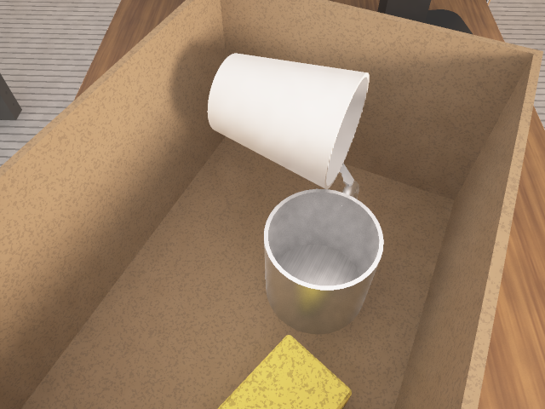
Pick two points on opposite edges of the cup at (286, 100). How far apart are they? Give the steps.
Actual span ≈ 7.2 cm
Edge pixels: (267, 158), (299, 62)
Span in the image = √((299 - 267)² + (158 - 62)²) = 101 px
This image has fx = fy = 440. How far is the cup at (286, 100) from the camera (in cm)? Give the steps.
Depth = focal length · actual span / span in the image = 440 · 7.2 / 101 = 31.4 cm
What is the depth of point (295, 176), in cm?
45.6
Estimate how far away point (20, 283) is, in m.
0.280
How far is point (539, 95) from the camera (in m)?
1.551
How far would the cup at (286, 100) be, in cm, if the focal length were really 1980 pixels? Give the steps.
Depth = focal length · actual span / span in the image = 1980 · 7.2 / 101 = 141.1 cm
